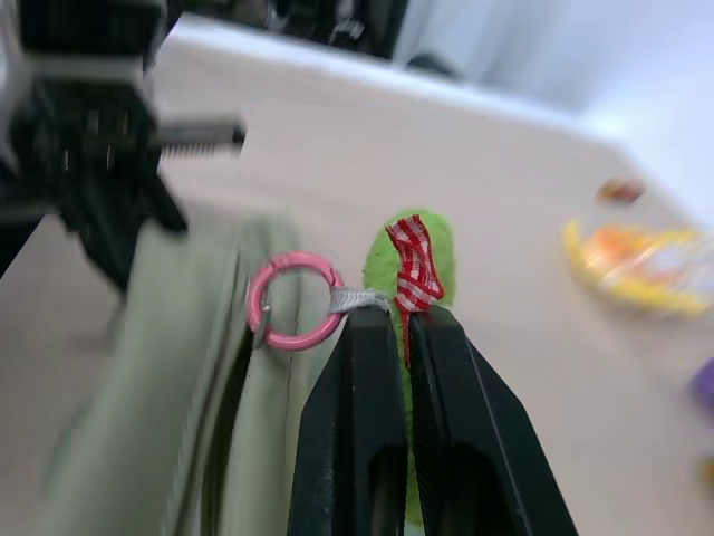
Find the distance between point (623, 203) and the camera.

59.9 cm

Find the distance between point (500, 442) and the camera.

6.1 cm

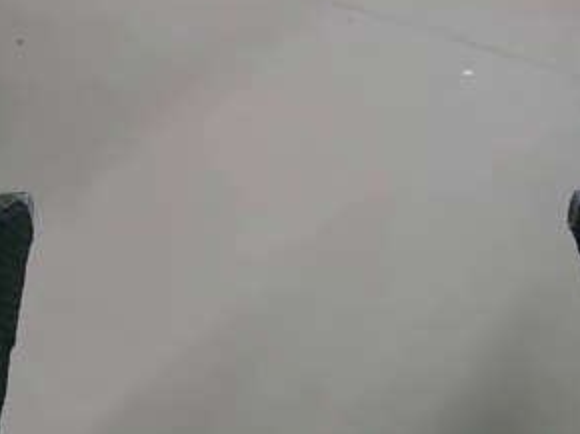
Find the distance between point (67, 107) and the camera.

26.3 cm

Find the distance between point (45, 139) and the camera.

25.0 cm

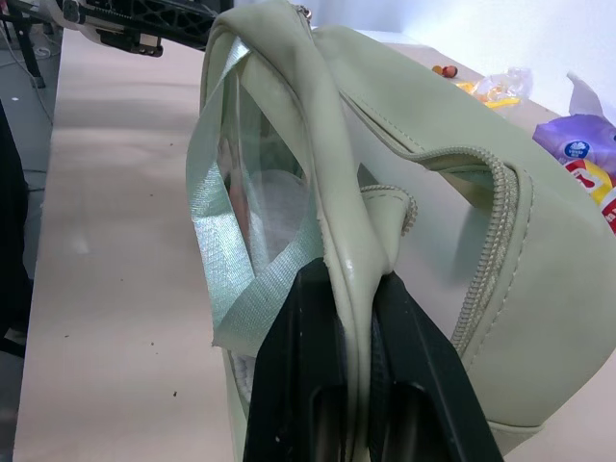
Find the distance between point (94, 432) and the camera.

18.3 cm

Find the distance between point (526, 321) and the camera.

8.8 cm

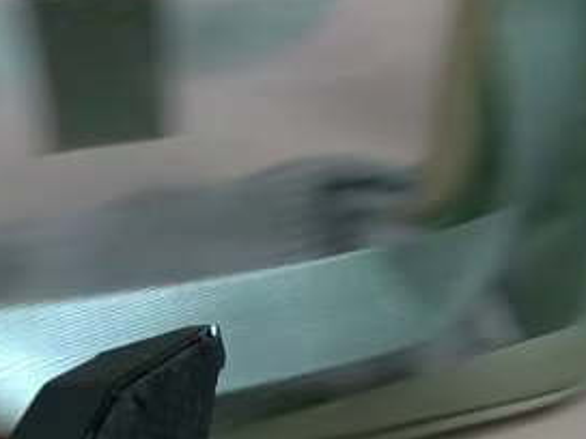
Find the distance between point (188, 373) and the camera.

9.3 cm

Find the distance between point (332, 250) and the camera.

21.2 cm

